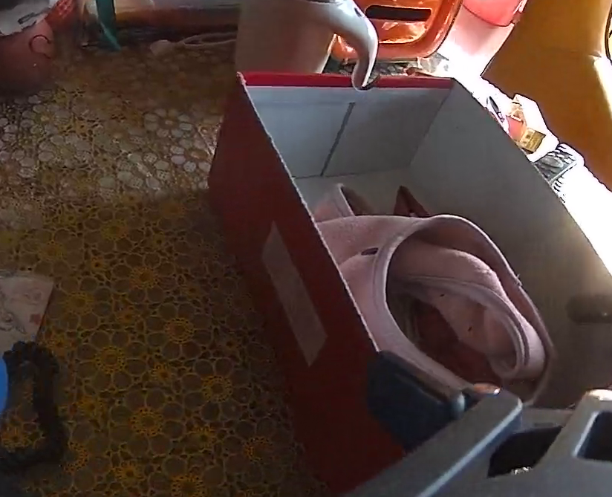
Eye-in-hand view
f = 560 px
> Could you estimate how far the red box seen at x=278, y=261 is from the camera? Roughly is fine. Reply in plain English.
Roughly 0.32 meters.
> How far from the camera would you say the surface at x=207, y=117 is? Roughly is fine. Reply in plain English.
Depth: 0.48 meters.
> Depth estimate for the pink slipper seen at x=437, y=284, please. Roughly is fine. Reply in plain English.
0.35 meters, roughly.
